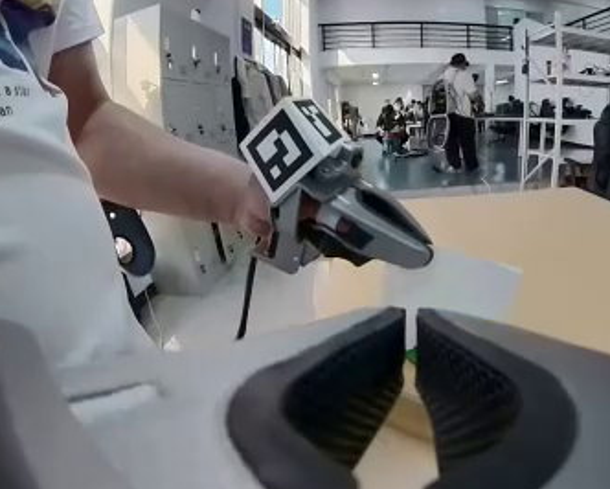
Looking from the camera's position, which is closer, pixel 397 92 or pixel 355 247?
pixel 355 247

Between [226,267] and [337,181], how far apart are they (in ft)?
5.816

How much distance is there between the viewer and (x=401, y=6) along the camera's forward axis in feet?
11.364

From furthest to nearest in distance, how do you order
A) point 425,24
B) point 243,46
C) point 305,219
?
point 425,24 → point 243,46 → point 305,219

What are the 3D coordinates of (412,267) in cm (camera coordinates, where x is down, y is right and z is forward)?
(2.3, 9.2, 23.7)

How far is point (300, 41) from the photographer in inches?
168.41

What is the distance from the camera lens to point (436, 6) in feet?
10.669

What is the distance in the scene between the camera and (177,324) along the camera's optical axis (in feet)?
5.014

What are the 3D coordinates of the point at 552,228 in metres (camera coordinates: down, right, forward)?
(-0.005, 0.617, 0.528)

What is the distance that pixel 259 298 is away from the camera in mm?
1647

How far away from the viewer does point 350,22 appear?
391.4 cm

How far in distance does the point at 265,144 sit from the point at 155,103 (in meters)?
1.379

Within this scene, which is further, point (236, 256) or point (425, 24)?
point (425, 24)

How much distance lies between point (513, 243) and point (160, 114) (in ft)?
5.052

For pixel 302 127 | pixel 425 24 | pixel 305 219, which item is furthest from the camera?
pixel 425 24

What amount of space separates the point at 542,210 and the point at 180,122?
5.468 feet

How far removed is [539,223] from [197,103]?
5.680 feet

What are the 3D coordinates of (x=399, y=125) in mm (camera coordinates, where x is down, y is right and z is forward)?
(-1741, 1335, 3676)

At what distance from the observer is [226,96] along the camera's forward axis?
5.852 feet

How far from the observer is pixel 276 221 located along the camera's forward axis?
0.261 m

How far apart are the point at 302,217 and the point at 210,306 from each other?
1.524 metres

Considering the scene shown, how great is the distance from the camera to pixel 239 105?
2232mm

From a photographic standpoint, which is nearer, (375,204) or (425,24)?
(375,204)
